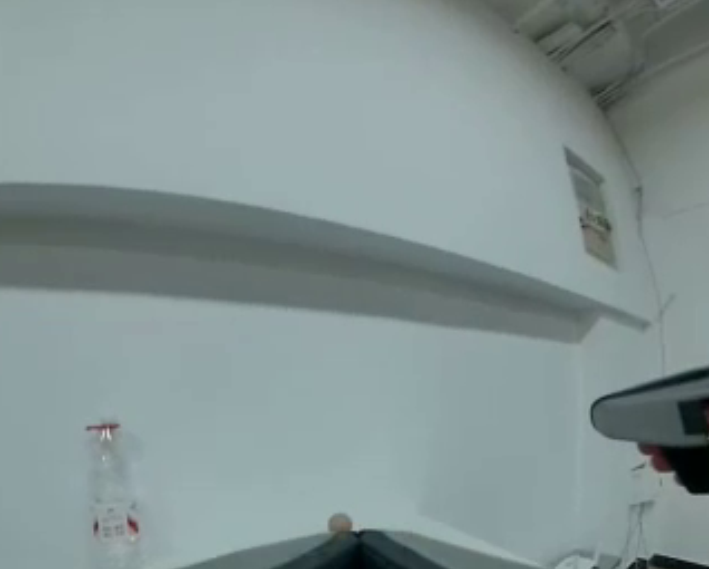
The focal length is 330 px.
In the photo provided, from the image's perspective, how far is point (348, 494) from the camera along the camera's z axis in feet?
2.311

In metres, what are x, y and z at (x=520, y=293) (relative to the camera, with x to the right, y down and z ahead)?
(0.586, 0.012, 1.136)

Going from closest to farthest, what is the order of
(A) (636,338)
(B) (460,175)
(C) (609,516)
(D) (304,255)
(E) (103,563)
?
(E) (103,563) → (D) (304,255) → (B) (460,175) → (C) (609,516) → (A) (636,338)

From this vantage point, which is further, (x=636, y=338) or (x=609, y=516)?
(x=636, y=338)

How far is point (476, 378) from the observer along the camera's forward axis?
989 mm

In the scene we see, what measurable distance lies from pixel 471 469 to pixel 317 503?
1.673 feet

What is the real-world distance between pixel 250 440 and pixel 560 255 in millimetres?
1179

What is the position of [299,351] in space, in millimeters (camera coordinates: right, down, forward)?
(-128, 152, 765)

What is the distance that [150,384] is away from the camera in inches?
23.66

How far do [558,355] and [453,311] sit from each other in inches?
23.77

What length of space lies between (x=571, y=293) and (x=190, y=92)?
4.260ft

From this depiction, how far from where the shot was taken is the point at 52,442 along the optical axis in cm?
47.4

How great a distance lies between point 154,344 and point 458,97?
115.4cm

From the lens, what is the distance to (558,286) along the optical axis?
1.078m

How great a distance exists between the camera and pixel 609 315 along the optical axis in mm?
1455

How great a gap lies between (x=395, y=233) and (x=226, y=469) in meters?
0.646

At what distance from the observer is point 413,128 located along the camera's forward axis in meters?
0.933

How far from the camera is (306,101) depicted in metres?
0.788

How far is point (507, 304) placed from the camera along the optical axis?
1146 millimetres

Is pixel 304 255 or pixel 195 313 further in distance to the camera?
pixel 304 255

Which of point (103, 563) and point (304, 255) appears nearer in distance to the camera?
point (103, 563)

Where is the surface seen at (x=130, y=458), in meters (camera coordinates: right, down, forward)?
(-0.454, 0.321, 0.534)

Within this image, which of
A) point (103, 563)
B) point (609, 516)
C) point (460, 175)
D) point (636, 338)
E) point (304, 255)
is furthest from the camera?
point (636, 338)
